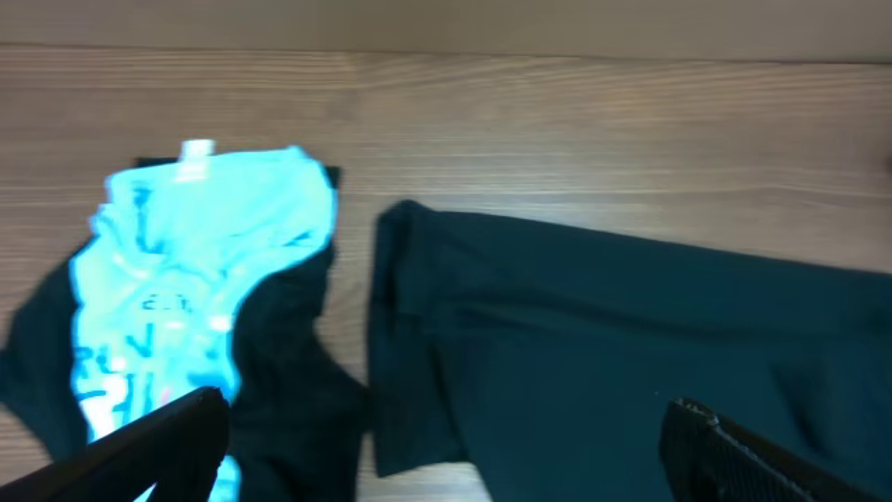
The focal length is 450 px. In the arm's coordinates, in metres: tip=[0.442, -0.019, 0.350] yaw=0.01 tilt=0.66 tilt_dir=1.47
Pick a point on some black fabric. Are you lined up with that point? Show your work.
Black fabric: at (549, 326)
Going straight down, the gripper lands at: (414, 358)
Offset right in the picture: about 0.135 m
Offset up in the picture: about 0.032 m
Picture right, in the arm's axes = (cos(yaw), sin(yaw)) = (cos(0.01), sin(0.01)) = (1.000, 0.010)
Picture up, in the arm's axes = (-sin(yaw), cos(yaw)) = (-0.010, 1.000)
Move = offset right * picture right + offset up * picture up = 0.135 * (1.000, 0.010) + 0.032 * (-0.010, 1.000) = (0.135, 0.033) m
Target = tip + move = (0.442, -0.019) + (0.135, 0.033) = (0.577, 0.014) m
Length of the move = sqrt(0.135^2 + 0.033^2) = 0.139 m
Lined up (within 0.02 m)? 0.139 >= 0.02, so no
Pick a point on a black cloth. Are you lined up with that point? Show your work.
Black cloth: at (301, 403)
Going straight down, the gripper lands at: (414, 358)
Offset right in the picture: about -0.102 m
Offset up in the picture: about -0.041 m
Picture right, in the arm's axes = (cos(yaw), sin(yaw)) = (cos(0.01), sin(0.01)) = (1.000, 0.010)
Picture up, in the arm's axes = (-sin(yaw), cos(yaw)) = (-0.010, 1.000)
Move = offset right * picture right + offset up * picture up = -0.102 * (1.000, 0.010) + (-0.041) * (-0.010, 1.000) = (-0.102, -0.042) m
Target = tip + move = (0.442, -0.019) + (-0.102, -0.042) = (0.340, -0.061) m
Length of the move = sqrt((-0.102)^2 + (-0.042)^2) = 0.110 m
Lined up (within 0.02 m)? 0.110 >= 0.02, so no
